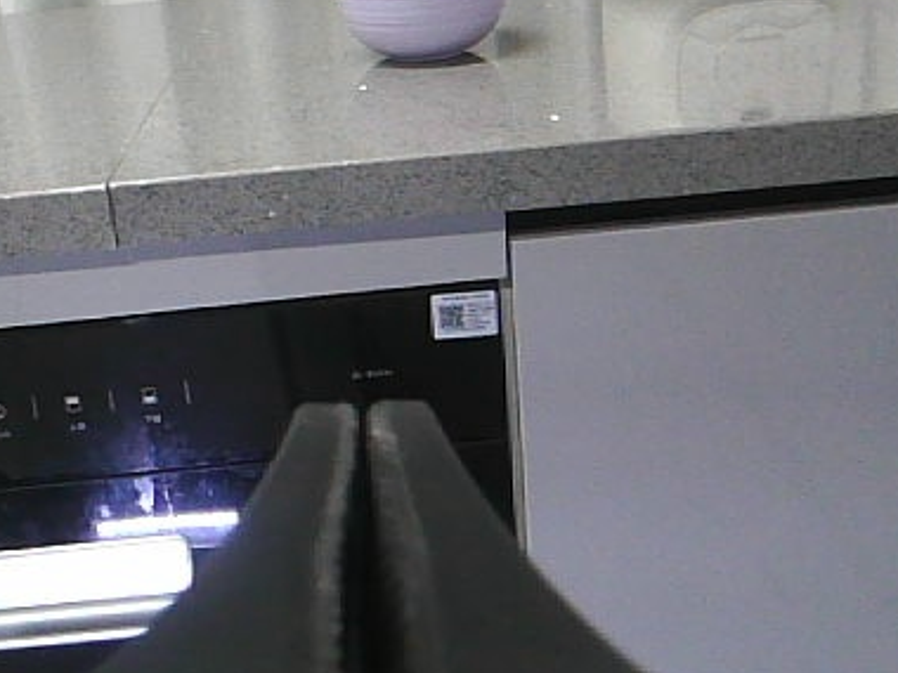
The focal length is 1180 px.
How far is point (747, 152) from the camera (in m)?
0.67
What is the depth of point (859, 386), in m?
0.74
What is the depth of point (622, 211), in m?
0.71
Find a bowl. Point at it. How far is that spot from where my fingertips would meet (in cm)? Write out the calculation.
Where the fingertips would meet: at (367, 490), depth ≈ 12.0 cm
Bowl: at (431, 10), depth ≈ 83.9 cm
Forward = object depth − fingertip depth = 83.9 − 12.0 = 71.9 cm
Right of the fingertips ≈ 4.6 cm
Down from the fingertips ≈ -16.4 cm
Total distance = √(forward² + right² + down²) = √(71.9² + 4.6² + (-16.4)²) = 73.9 cm
